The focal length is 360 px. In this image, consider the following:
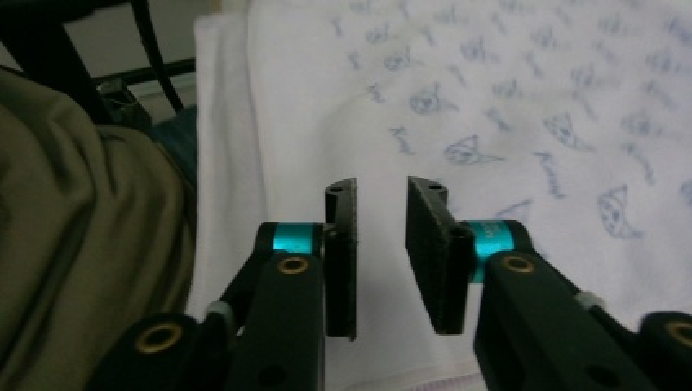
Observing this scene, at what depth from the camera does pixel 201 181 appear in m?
0.23

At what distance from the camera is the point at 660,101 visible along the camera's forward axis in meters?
0.23

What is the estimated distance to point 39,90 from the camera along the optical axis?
0.31m

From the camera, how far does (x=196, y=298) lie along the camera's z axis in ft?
0.61

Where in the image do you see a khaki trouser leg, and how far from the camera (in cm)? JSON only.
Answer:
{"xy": [82, 202], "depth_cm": 24.2}

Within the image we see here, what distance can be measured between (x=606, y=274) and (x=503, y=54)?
0.18m

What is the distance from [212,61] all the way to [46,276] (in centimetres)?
19.8

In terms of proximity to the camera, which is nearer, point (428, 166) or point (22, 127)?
point (428, 166)

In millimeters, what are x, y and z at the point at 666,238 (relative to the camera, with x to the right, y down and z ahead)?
(164, 22, 180)

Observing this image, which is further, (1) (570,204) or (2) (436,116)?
(2) (436,116)

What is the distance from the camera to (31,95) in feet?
0.99

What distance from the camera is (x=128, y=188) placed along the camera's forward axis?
0.27 meters

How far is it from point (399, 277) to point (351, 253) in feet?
0.35

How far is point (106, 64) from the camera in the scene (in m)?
1.28

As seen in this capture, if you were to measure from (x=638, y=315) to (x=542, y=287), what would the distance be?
14.4 cm

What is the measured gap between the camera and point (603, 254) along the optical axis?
0.18 meters

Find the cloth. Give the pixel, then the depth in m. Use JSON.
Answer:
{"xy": [506, 98], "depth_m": 0.248}

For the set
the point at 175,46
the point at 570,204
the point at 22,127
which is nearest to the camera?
the point at 570,204

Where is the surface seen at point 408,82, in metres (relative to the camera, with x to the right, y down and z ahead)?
(0.048, -0.085, 0.266)
